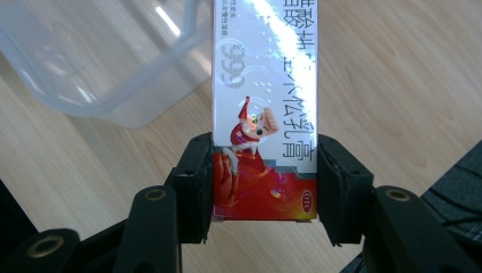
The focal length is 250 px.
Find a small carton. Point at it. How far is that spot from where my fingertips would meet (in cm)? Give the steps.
Where the fingertips would meet: pixel (260, 150), depth ≈ 11.2 cm
Small carton: pixel (265, 59), depth ≈ 9.2 cm
Forward = object depth - fingertip depth = 9.2 - 11.2 = -2.0 cm
Right of the fingertips ≈ 0.0 cm
Down from the fingertips ≈ -3.5 cm
Distance = sqrt(forward^2 + right^2 + down^2) = sqrt((-2.0)^2 + 0.0^2 + (-3.5)^2) = 4.0 cm
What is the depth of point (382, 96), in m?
0.278
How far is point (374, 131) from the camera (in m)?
0.273
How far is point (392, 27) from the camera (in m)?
0.290
